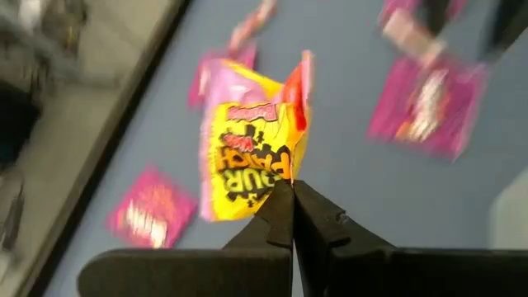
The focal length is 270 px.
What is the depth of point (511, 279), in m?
0.035
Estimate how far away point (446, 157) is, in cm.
20.6
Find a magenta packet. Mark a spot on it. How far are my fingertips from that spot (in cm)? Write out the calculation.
Where the fingertips would meet: at (290, 197), depth ~ 11.0 cm
Magenta packet: at (149, 219), depth ~ 26.9 cm
Ahead = object depth - fingertip depth = 26.9 - 11.0 = 15.9 cm
Right of the fingertips ~ -12.7 cm
Down from the fingertips ~ 5.0 cm
Total distance = sqrt(ahead**2 + right**2 + down**2) = sqrt(15.9**2 + (-12.7)**2 + 5.0**2) = 21.0 cm
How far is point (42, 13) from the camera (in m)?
2.229
